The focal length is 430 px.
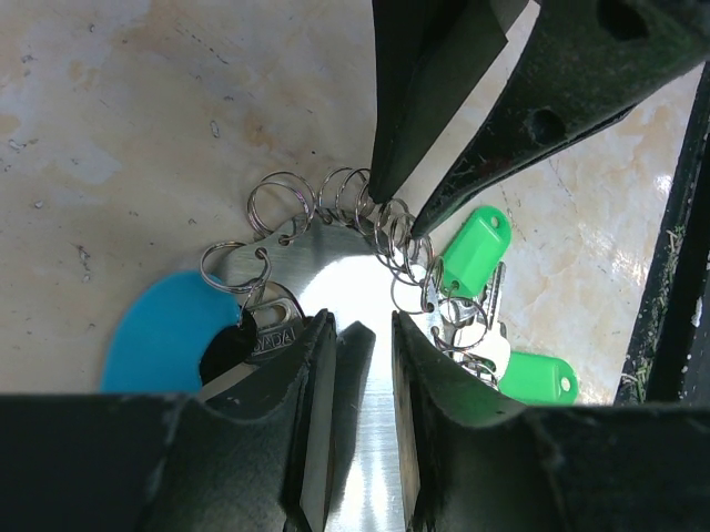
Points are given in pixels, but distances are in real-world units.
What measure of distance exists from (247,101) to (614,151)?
0.196 m

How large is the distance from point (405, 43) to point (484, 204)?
0.110 metres

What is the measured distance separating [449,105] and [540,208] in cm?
9.5

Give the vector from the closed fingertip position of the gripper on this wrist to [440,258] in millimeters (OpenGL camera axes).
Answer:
(32, 22, -31)

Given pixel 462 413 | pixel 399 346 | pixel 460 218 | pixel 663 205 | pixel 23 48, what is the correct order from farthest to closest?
pixel 663 205
pixel 460 218
pixel 23 48
pixel 399 346
pixel 462 413

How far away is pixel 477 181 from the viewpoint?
0.370 ft

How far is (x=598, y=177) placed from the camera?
0.228 m

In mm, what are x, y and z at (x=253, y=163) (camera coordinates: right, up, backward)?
(-39, 38, -157)

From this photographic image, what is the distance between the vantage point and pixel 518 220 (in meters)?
0.202

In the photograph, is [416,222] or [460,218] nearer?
[416,222]

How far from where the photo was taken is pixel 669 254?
10.55 inches

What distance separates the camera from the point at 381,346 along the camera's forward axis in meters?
0.164

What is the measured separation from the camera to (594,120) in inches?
2.92

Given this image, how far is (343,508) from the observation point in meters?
0.152

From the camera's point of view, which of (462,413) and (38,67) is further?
(38,67)

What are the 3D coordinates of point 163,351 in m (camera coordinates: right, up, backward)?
(-0.062, -0.027, -0.135)

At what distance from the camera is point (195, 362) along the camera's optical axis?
0.138 metres

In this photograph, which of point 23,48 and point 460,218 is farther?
point 460,218

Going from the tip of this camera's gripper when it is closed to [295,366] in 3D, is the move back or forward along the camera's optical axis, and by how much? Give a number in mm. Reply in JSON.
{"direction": "back", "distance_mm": 54}

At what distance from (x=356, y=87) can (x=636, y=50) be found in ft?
0.447

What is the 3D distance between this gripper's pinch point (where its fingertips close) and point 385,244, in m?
0.037

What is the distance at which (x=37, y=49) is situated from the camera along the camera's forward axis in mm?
135

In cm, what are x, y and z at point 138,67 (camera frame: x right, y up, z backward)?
(-7.6, 6.8, -14.6)

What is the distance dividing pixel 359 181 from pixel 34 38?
0.379ft

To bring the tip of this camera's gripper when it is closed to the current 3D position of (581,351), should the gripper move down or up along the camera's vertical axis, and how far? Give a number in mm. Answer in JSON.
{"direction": "down", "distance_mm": 22}

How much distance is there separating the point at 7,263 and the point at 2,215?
0.014 m

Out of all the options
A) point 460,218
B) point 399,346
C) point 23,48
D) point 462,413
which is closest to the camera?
point 462,413
